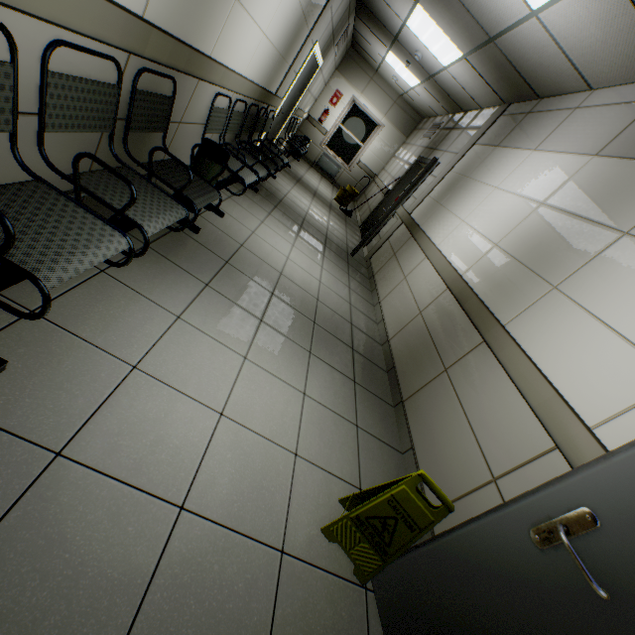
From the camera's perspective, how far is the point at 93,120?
1700mm

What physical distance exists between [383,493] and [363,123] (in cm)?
1162

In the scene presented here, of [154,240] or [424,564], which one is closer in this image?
[424,564]

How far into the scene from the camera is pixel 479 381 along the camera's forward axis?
2354 mm

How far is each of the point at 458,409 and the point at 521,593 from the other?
1.32m

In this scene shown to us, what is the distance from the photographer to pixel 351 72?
9.71 metres

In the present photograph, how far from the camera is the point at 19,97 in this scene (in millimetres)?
1358

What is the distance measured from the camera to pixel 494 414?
82.7 inches

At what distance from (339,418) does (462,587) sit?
3.99 ft

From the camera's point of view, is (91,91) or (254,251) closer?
(91,91)

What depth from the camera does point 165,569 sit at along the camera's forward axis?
113cm

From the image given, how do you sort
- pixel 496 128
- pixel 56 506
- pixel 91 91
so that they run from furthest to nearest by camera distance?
pixel 496 128
pixel 91 91
pixel 56 506

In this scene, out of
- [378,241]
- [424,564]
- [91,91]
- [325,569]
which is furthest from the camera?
[378,241]

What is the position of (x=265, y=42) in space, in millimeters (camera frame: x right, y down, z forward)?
(-556, -2940, 3391)

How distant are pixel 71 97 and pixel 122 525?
1.88 meters

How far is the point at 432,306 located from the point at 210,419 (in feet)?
8.65

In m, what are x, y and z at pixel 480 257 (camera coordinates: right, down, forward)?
(1.67, -0.61, 3.24)

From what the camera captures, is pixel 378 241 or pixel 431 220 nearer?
pixel 431 220

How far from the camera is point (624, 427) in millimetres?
1504

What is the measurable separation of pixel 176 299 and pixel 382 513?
1.75m

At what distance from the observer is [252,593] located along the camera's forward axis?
125cm

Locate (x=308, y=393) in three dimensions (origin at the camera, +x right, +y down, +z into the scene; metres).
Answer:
(-0.07, 0.56, 2.32)

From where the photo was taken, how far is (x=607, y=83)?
306cm
